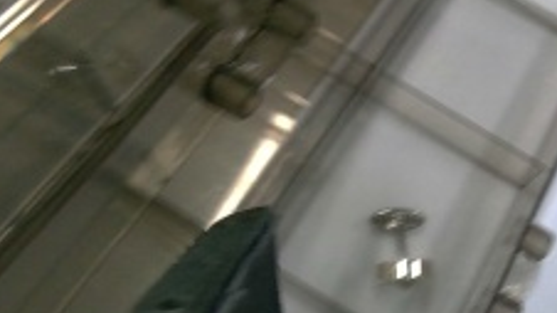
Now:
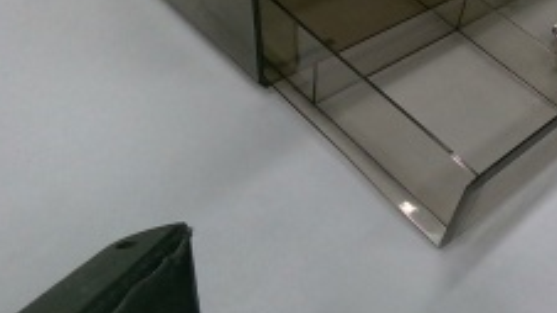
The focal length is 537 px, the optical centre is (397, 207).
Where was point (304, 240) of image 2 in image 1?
out of view
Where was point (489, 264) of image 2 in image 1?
out of view
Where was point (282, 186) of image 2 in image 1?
out of view
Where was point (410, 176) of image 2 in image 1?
out of view
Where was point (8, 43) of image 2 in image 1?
out of view
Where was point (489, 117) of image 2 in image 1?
out of view
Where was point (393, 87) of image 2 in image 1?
out of view
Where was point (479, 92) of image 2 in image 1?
out of view
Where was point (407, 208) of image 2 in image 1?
out of view
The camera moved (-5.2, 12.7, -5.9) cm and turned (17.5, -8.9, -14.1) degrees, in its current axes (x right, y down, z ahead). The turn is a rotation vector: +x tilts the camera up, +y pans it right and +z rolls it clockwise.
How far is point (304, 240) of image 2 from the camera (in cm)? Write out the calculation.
Same point in image 1: out of view, so can't triangulate
Depth by eye ~ 15.2 cm
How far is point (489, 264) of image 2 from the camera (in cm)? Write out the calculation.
Same point in image 1: out of view, so can't triangulate
Depth by eye ~ 15.5 cm
